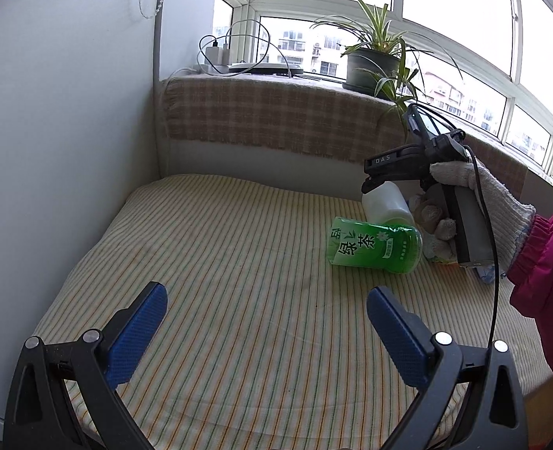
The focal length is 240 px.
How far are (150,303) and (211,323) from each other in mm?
145

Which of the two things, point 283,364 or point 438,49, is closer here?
point 283,364

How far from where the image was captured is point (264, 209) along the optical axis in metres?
0.39

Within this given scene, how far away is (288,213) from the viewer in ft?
1.27

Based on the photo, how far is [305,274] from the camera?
28.9 cm

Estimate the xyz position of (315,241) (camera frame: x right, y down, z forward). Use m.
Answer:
(0.055, 0.024, 0.340)

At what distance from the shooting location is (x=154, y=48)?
1.130 feet

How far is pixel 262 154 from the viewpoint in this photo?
466mm

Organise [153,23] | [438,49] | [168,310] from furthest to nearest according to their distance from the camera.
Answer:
[438,49]
[153,23]
[168,310]

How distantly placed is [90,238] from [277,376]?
33.7cm

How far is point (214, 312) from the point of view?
22.7 centimetres

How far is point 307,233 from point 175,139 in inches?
13.29

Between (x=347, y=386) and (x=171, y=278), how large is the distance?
0.704 feet

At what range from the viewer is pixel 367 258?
10.70 inches

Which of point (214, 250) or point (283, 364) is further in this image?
point (214, 250)

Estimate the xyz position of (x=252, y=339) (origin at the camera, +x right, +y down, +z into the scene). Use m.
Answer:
(-0.022, 0.108, 0.210)

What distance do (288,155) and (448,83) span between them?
117.4 centimetres

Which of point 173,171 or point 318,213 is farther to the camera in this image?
point 173,171

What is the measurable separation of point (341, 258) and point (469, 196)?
16.1cm

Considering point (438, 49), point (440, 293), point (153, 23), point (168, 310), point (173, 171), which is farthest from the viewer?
point (438, 49)

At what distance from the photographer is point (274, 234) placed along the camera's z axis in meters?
0.34

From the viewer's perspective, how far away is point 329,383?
180mm

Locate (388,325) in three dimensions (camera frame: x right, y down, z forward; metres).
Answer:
(0.046, 0.041, 0.085)
